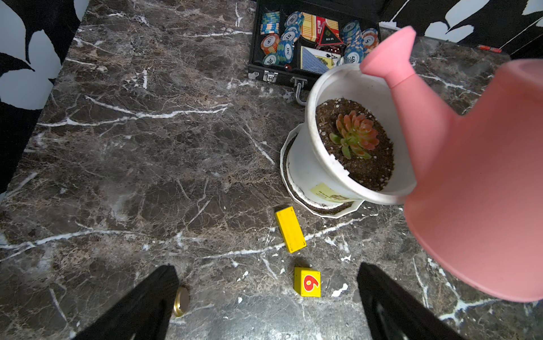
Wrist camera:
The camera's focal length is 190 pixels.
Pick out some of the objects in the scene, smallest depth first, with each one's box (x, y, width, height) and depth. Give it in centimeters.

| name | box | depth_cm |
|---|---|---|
| gold round metal object | [173, 287, 16, 30] | 23.0 |
| succulent plant | [329, 110, 50, 50] | 24.4 |
| white flower pot | [281, 64, 135, 154] | 24.8 |
| yellow rectangular block | [294, 267, 27, 30] | 25.7 |
| yellow rectangular block | [275, 206, 32, 47] | 28.9 |
| poker chip | [277, 40, 17, 24] | 37.3 |
| poker chip | [262, 53, 17, 12] | 37.5 |
| poker chip | [260, 33, 20, 21] | 37.7 |
| poker chip | [281, 30, 15, 12] | 39.4 |
| poker chip | [344, 45, 23, 18] | 40.4 |
| poker chip | [285, 11, 19, 16] | 41.0 |
| poker chip | [361, 28, 18, 22] | 43.2 |

